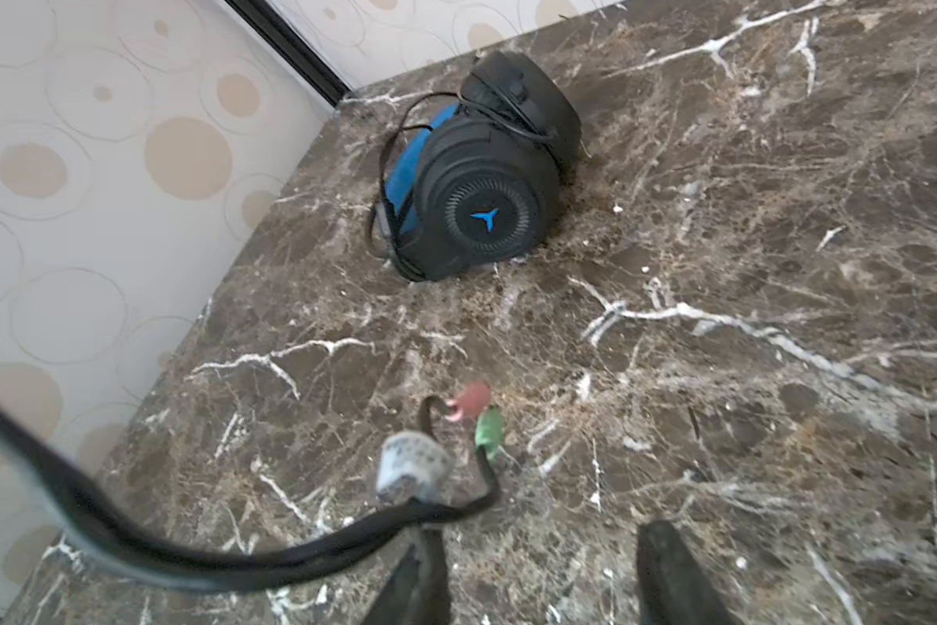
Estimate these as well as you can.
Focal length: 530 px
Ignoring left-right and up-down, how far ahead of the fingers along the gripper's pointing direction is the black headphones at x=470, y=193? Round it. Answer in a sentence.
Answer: The axial distance from the jaws to the black headphones at x=470, y=193 is 26 cm.
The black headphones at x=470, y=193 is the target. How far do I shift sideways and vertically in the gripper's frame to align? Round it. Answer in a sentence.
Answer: To center the black headphones at x=470, y=193 on the tool axis, the gripper moves 4 cm to the left and 4 cm down.
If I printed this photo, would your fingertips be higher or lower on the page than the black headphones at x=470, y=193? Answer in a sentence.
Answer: In the photo, the fingertips appear lower than the black headphones at x=470, y=193.
